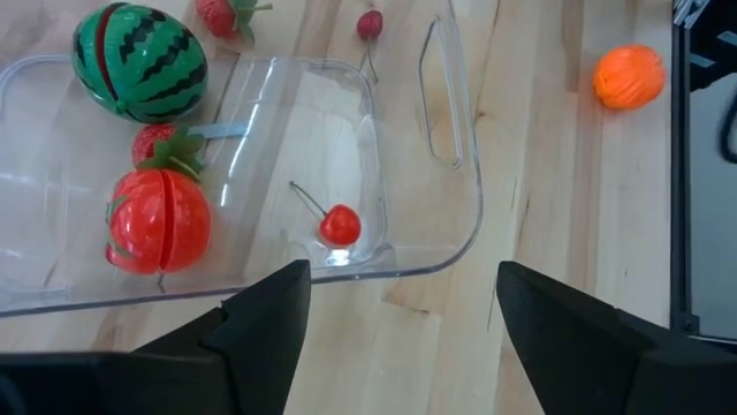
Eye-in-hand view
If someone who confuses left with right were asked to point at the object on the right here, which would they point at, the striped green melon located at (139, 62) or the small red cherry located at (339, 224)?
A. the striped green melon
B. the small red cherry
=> A. the striped green melon
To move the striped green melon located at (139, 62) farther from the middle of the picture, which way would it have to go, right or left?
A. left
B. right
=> A. left
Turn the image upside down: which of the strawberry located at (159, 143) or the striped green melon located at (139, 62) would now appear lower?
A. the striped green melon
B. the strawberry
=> A. the striped green melon
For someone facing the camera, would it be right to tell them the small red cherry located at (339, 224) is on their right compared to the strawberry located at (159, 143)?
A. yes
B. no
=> B. no
